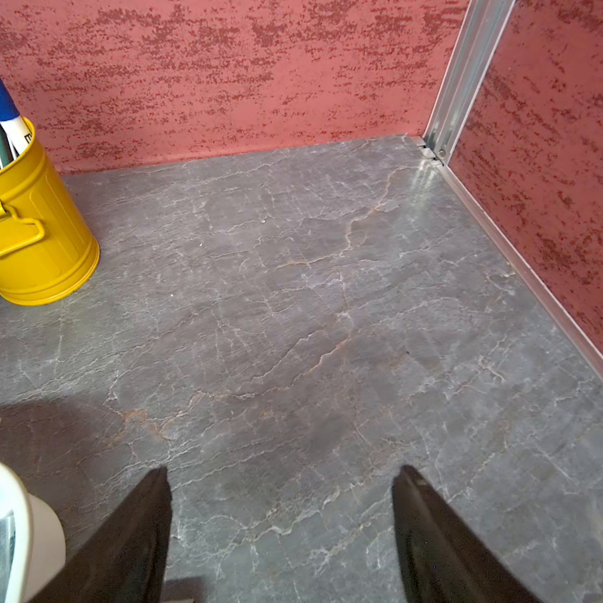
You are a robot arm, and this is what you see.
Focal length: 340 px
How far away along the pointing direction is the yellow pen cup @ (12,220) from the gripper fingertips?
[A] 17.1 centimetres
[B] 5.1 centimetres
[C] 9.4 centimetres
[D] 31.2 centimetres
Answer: A
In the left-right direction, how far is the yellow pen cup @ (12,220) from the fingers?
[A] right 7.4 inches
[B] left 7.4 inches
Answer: B
